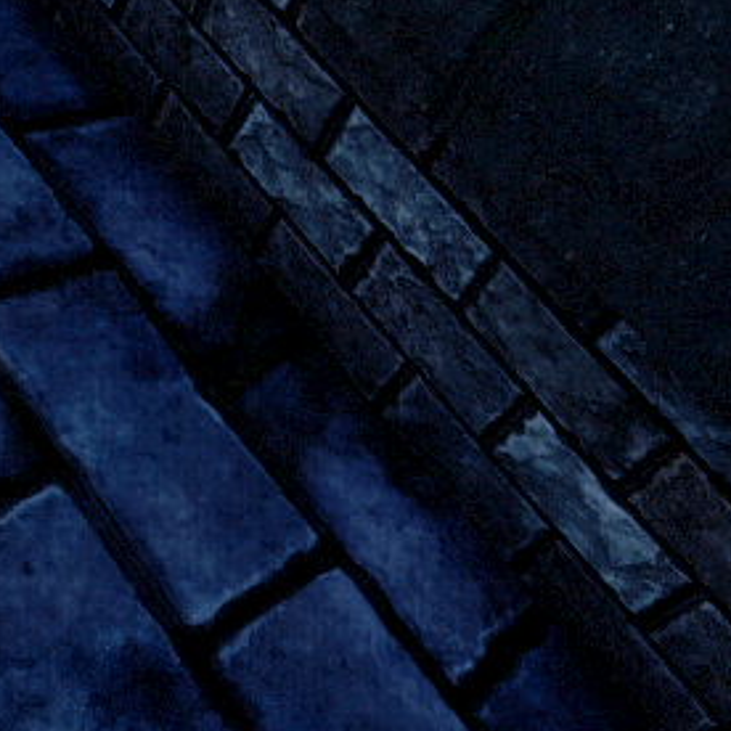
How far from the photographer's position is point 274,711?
1.23 m

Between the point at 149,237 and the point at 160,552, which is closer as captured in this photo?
the point at 160,552

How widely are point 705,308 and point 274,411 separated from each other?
0.75 meters

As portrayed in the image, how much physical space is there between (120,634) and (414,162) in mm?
795

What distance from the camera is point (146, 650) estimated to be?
1.20m

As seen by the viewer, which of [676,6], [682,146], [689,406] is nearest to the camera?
[676,6]

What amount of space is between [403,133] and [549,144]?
0.27 m

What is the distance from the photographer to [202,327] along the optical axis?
155 cm

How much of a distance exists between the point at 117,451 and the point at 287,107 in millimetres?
648

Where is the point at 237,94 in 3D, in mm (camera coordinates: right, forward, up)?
(-242, 1550, 517)

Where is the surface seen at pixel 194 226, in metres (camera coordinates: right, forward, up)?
(-0.34, 1.67, 0.28)

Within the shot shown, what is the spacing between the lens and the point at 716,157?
1.04 m

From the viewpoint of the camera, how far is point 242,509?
1.36m

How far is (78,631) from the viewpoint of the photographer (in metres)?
1.16

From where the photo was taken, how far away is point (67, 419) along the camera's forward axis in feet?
4.31

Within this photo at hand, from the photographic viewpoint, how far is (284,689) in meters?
1.26

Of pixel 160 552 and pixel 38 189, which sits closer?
pixel 160 552

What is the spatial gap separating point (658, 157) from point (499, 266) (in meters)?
0.32

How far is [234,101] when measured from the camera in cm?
156

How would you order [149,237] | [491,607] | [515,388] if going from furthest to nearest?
[149,237], [491,607], [515,388]

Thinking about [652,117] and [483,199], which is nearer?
[652,117]

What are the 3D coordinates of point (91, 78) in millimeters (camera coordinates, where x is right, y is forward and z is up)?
(-583, 1760, 618)

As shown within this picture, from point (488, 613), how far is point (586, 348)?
49 centimetres
